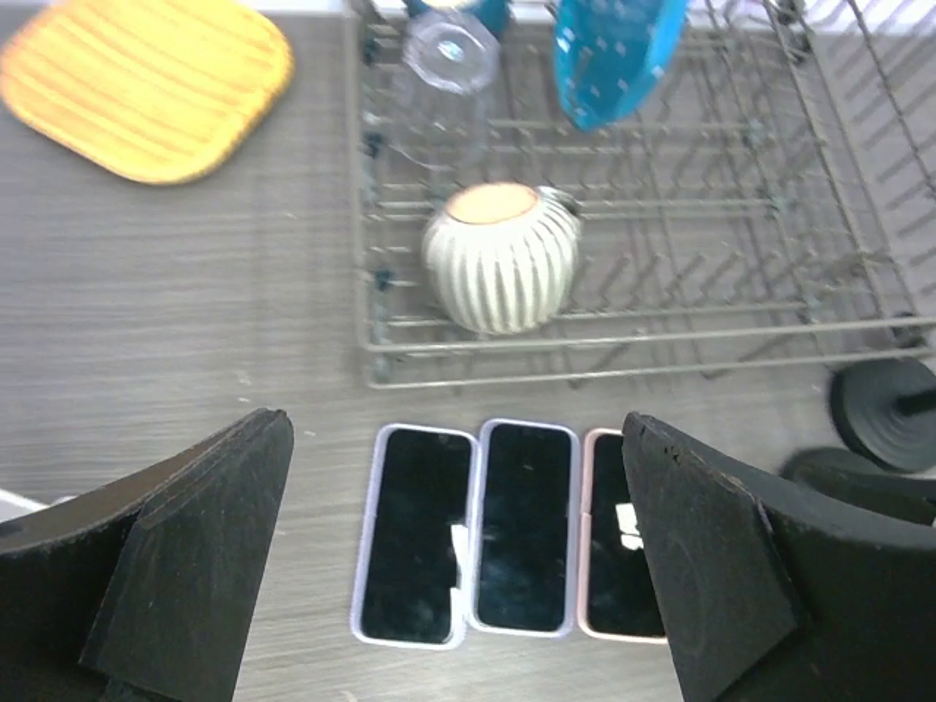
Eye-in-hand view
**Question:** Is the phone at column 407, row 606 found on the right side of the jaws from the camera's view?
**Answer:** no

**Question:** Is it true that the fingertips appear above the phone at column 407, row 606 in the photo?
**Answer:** yes

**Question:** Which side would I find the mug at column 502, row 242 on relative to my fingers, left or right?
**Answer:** right

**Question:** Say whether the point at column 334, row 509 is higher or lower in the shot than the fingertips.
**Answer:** lower

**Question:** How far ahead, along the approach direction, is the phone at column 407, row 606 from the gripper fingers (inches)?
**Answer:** about 1.4in

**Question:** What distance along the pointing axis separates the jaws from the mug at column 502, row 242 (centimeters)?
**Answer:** about 19.2cm

